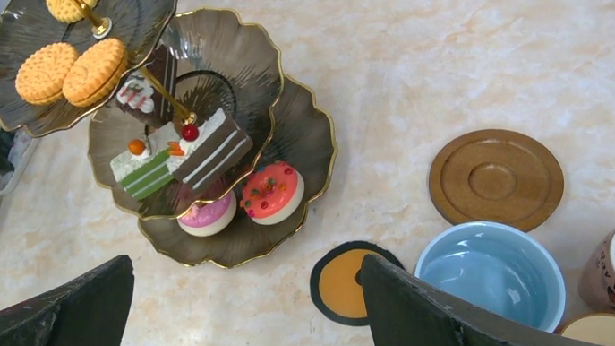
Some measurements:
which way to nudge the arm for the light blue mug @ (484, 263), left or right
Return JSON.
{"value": "right"}
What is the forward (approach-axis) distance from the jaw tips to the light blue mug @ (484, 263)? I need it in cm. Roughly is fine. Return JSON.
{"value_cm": 10}
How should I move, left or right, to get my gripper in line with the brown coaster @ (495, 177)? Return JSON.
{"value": "right"}
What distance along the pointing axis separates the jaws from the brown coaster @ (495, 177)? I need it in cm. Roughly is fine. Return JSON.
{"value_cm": 17}
